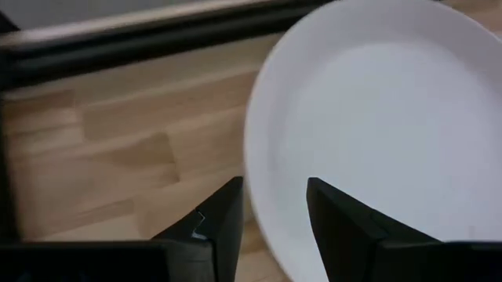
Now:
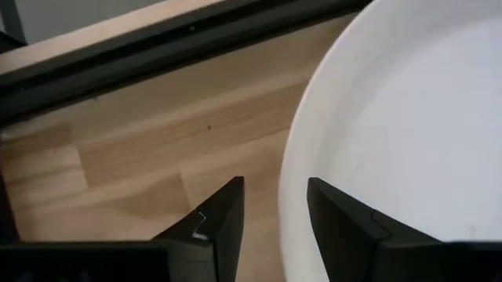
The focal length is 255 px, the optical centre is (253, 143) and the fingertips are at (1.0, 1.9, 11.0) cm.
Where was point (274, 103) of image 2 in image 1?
[234, 85]
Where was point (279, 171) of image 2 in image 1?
[242, 141]
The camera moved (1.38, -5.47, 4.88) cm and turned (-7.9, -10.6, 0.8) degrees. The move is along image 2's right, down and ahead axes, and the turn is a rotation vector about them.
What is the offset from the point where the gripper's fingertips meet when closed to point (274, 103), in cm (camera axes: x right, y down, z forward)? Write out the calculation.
In image 1: (234, 85)
Lens distortion: small
Corrected for the turn = (234, 85) rotated by (7.9, 10.6, -0.8) degrees = (280, 46)
Parallax in y = 46 − 103 = -57 px
Pixels from centre = 46 − 143 = -97 px
Depth = (focal length × move down − pixels from centre × move ahead) / parallax = (255 × (-5.47) − (-97) × 4.88) / (-57) = (-1394.85 − (-473.36)) / (-57) = -921.49 / (-57) = 16.2 cm
Right of the camera = (x − centre x) × depth / focal length = (274 − 253) × 16.2 / 255 = 1.3 cm
Down from the camera = (y − centre y) × depth / focal length = (103 − 143) × 16.2 / 255 = -2.5 cm
From the fingertips = (right, down, depth) − fingertips = (1.3, -2.5, 16.2) − (1.0, 1.9, 11.0) = (0.3, -4.4, 5.2) cm
Is that point where the fingertips would close? no
